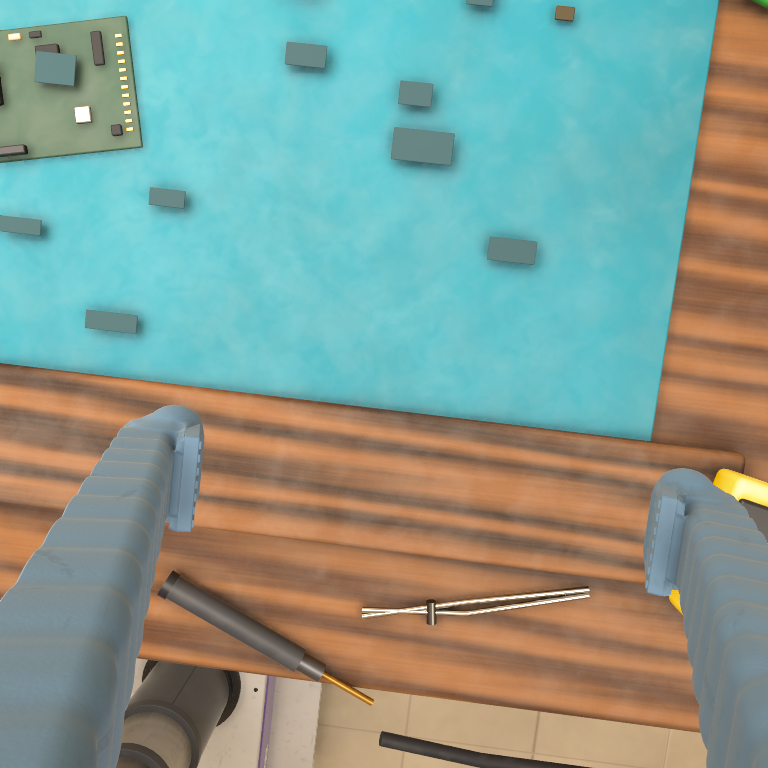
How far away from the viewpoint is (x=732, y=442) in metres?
0.762

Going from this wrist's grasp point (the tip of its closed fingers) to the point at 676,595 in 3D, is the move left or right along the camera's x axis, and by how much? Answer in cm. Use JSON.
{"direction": "right", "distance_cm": 29.9}

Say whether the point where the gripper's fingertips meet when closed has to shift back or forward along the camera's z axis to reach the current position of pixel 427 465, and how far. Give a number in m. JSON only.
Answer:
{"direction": "forward", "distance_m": 0.456}

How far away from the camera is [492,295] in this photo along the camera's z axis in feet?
2.467

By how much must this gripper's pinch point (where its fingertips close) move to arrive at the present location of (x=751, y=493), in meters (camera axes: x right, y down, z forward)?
(0.355, 0.065, 0.390)

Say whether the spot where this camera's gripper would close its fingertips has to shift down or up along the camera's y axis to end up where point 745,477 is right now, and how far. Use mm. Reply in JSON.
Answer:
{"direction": "down", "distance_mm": 49}

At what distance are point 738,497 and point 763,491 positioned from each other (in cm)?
2.5

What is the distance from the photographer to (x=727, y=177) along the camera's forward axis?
737 millimetres

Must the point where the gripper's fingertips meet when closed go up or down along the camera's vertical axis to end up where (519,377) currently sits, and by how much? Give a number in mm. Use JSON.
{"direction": "up", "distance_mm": 53}

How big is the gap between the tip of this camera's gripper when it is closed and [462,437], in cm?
45.8

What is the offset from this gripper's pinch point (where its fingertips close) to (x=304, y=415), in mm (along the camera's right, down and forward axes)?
(-105, -11, 457)

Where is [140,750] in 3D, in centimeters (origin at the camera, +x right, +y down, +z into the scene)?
(-37.0, 55.7, 103.5)

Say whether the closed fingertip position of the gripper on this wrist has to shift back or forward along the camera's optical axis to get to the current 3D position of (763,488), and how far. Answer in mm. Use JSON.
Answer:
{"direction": "forward", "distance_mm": 390}

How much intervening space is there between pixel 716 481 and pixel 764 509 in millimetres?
59

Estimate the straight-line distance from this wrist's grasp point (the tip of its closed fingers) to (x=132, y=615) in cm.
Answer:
17.9

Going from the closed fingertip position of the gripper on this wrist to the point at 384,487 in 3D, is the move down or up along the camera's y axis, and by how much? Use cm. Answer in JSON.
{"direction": "down", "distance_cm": 6.9}

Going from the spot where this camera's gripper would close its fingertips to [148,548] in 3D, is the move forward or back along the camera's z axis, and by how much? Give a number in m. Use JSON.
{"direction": "back", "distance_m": 0.141}

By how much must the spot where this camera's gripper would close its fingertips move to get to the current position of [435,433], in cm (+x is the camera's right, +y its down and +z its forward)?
(4.0, 0.9, 45.3)

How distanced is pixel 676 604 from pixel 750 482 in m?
0.153

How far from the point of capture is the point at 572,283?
74.7 cm
